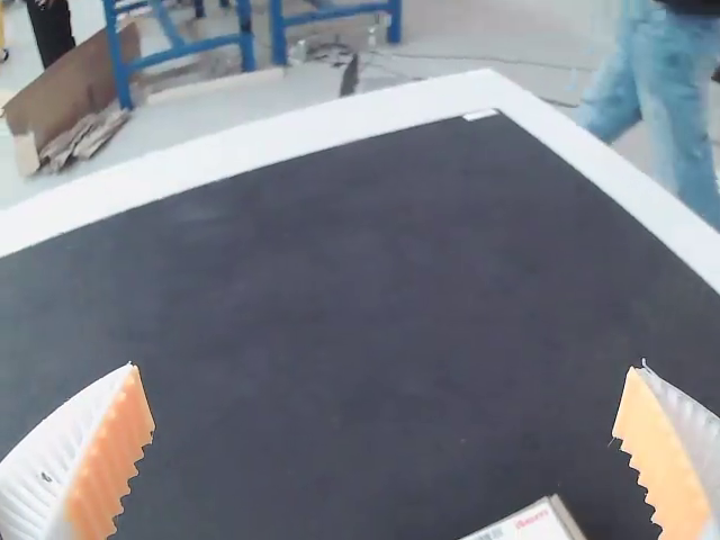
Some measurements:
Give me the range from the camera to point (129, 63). Depth: 2877 millimetres.
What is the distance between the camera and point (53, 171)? Around 2609 millimetres.
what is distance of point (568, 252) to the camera It's roughly 765 millimetres from the lens.
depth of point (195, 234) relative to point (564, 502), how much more My estimate is 284 millimetres.
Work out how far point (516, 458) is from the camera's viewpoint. Looks like 539 millimetres.
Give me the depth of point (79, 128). Depth: 2761 millimetres.
